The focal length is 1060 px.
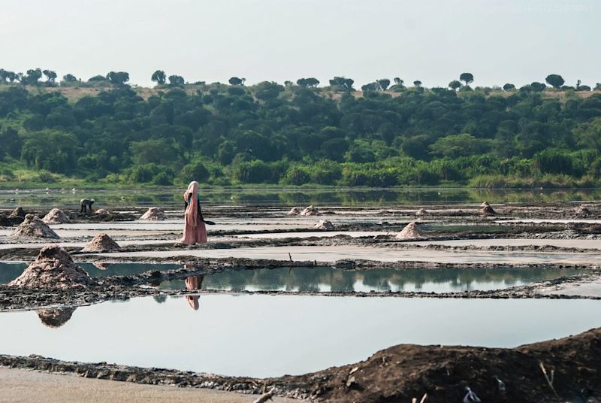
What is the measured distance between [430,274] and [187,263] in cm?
701

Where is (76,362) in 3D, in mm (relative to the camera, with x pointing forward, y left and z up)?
(14719, 3104, -2220)

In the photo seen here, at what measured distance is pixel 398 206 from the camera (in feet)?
226

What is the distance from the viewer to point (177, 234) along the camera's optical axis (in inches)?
1655

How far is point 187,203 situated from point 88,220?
835 inches

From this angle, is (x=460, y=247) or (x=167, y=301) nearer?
(x=167, y=301)

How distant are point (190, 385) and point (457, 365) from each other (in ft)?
11.0

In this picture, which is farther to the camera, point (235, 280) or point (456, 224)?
point (456, 224)

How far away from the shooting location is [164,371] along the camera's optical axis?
13.9 m

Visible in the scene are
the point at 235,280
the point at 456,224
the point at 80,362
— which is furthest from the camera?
the point at 456,224

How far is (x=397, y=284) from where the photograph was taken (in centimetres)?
2419

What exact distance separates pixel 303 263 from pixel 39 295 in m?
9.29

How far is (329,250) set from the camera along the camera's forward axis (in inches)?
1321

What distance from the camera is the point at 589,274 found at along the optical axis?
25.2m

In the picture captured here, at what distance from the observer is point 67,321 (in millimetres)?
18750

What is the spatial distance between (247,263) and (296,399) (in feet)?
55.2

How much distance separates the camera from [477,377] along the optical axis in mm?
11836

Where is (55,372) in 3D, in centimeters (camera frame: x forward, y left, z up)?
(1406, 323, -226)

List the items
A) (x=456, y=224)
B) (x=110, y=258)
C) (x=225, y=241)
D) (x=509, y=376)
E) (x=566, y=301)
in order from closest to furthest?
(x=509, y=376)
(x=566, y=301)
(x=110, y=258)
(x=225, y=241)
(x=456, y=224)

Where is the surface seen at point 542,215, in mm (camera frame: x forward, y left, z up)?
(53812, -12260, -703)

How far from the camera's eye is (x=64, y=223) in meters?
51.3

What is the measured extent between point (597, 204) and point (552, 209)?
23.4 ft

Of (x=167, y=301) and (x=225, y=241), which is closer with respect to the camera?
(x=167, y=301)
